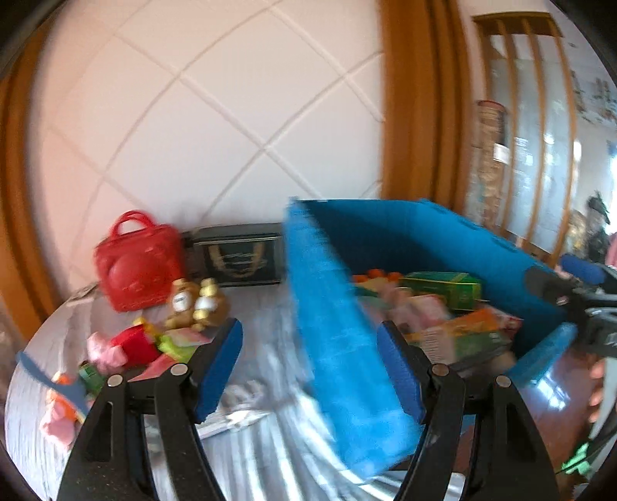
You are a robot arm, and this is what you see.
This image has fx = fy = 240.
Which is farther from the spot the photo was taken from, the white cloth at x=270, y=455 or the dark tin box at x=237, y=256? the dark tin box
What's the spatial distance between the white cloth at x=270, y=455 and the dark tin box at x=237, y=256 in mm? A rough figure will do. about 549 mm
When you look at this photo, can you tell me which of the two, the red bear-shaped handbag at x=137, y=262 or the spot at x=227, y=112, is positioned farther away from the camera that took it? the spot at x=227, y=112
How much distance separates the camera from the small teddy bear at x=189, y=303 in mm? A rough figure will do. about 523 mm
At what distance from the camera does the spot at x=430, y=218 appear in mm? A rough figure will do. about 585 mm
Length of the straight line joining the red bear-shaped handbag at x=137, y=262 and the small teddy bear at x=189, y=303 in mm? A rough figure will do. about 203 mm
